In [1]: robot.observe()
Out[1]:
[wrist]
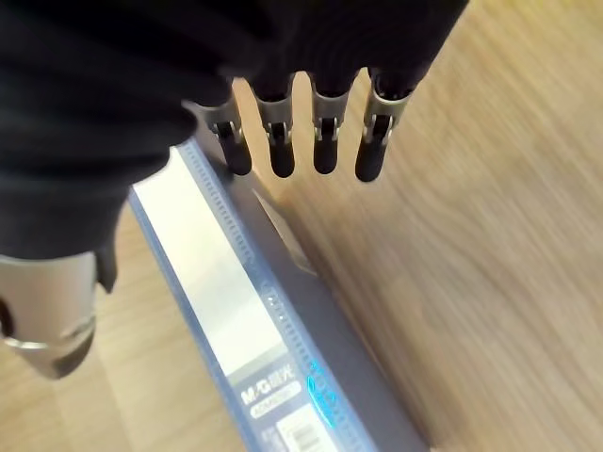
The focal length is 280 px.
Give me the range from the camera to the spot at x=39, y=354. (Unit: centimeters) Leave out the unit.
9.1

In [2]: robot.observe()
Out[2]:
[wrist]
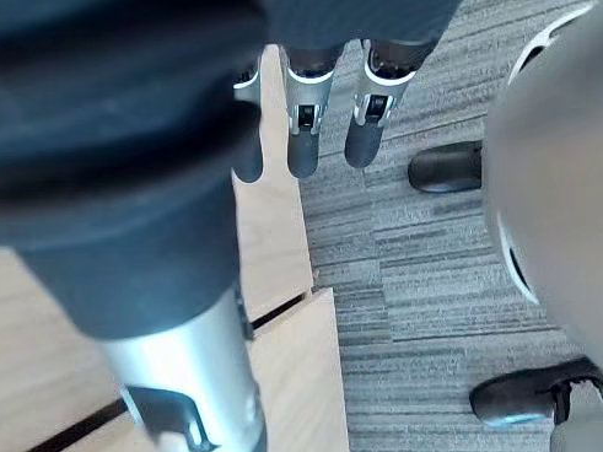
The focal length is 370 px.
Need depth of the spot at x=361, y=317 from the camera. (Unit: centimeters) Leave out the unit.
63.2

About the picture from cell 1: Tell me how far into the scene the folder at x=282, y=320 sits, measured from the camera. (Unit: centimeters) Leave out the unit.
11.4

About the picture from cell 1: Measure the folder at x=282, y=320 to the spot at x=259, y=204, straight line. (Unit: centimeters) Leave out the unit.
6.7

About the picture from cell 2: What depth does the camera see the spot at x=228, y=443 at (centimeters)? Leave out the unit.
6.1

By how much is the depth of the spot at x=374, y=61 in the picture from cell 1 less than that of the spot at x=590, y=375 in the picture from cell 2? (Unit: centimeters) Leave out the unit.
47.3

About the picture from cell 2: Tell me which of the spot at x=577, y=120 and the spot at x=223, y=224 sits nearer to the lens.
spot at x=223, y=224

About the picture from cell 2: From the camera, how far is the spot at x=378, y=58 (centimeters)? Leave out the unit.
12.2

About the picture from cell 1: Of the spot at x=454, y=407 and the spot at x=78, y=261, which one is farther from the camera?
spot at x=454, y=407

